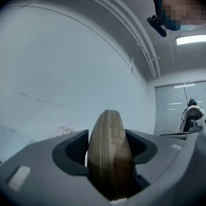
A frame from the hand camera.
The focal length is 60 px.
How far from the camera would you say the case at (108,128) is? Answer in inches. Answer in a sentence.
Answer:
From where the picture was taken, the case at (108,128) is about 3.7 inches away.
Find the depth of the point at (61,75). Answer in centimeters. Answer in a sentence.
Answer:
In this image, the depth of the point at (61,75) is roughly 37.3 centimeters.
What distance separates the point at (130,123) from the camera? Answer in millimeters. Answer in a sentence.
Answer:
Along the camera's viewing axis, the point at (130,123) is 931 millimeters out.
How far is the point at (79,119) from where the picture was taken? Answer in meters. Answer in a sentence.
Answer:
The distance from the camera to the point at (79,119) is 0.444 meters.
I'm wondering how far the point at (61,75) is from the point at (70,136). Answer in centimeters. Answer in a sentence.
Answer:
As the crow flies, the point at (70,136) to the point at (61,75) is 46.3 centimeters.
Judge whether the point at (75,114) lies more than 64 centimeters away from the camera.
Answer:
no
